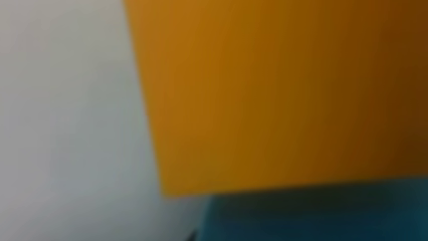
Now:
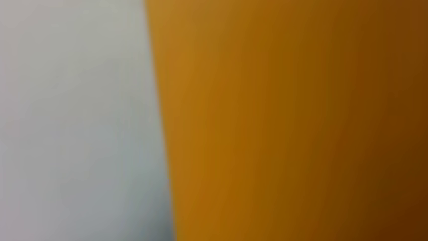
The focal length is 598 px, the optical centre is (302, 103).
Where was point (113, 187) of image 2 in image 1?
[103, 112]
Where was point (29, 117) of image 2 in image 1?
[13, 46]
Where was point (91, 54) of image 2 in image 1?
out of view
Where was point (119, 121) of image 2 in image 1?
[101, 45]
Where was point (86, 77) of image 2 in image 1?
[63, 2]
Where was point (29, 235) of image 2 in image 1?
[27, 165]
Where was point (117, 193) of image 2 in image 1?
[107, 118]
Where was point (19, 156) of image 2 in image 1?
[8, 87]
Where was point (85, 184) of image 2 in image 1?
[74, 111]
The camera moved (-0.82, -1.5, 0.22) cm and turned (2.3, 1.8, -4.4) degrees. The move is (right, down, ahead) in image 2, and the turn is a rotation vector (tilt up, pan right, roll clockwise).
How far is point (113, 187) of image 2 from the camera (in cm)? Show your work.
Match in image 1: (103, 112)
Lens distortion: small
With the camera's turn undone = (103, 112) rotated by (-2.3, -1.8, 4.4) degrees = (81, 120)
Disparity in y = 120 - 187 = -67 px
Pixels from centre = 120 - 103 = 17 px
Depth = (focal length × move down - pixels from centre × move ahead) / disparity = (598 × (-1.5) - 17 × 0.22) / (-67) = (-897 - 3.74) / (-67) = -900.74 / (-67) = 13.4 cm
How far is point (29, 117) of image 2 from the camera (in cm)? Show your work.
Match in image 1: (13, 46)
Lens distortion: small
With the camera's turn undone = (13, 46) rotated by (-2.3, -1.8, 4.4) degrees = (-5, 46)
Disparity in y = 46 - 117 = -71 px
Pixels from centre = 46 - 103 = -57 px
Depth = (focal length × move down - pixels from centre × move ahead) / disparity = (598 × (-1.5) - (-57) × 0.22) / (-71) = (-897 - (-12.54)) / (-71) = -884.46 / (-71) = 12.5 cm
